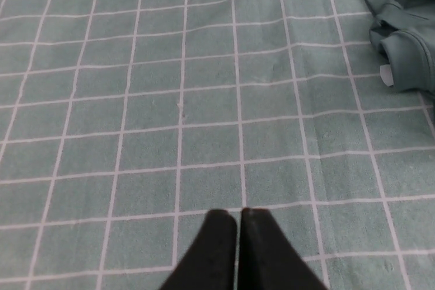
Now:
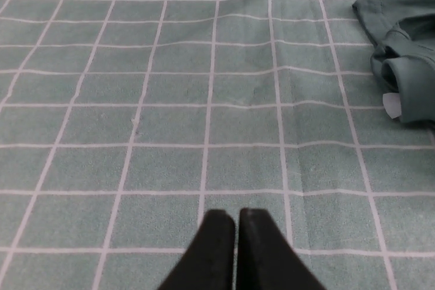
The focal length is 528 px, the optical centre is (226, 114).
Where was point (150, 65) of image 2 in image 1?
[183, 51]
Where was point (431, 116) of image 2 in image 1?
[418, 86]
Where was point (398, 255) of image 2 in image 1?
[394, 199]
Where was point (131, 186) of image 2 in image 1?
[186, 161]
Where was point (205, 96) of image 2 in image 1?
[233, 77]
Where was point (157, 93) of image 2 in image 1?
[194, 77]
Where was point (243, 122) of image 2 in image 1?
[267, 98]
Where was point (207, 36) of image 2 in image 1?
[228, 18]
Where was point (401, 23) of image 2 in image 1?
out of view
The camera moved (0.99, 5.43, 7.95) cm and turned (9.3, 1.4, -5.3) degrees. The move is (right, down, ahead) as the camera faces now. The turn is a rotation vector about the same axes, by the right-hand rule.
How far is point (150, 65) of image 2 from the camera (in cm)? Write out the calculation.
Same point in image 1: (183, 51)
Lens distortion: small
Corrected for the turn = (183, 51) rotated by (-9.3, -1.4, 5.3) degrees = (172, 133)
Parallax in y = 133 - 65 = 68 px
Pixels from centre = 133 - 114 = 19 px
Depth = (focal length × move down - pixels from centre × move ahead) / parallax = (528 × 5.43 - 19 × 7.95) / 68 = (2867.04 - 151.05) / 68 = 2715.99 / 68 = 39.9 cm
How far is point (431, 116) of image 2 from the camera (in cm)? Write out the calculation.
Same point in image 1: (418, 86)
Lens distortion: small
Corrected for the turn = (418, 86) rotated by (-9.3, -1.4, 5.3) degrees = (403, 189)
Parallax in y = 189 - 116 = 73 px
Pixels from centre = 189 - 114 = 75 px
Depth = (focal length × move down - pixels from centre × move ahead) / parallax = (528 × 5.43 - 75 × 7.95) / 73 = (2867.04 - 596.25) / 73 = 2270.79 / 73 = 31.1 cm
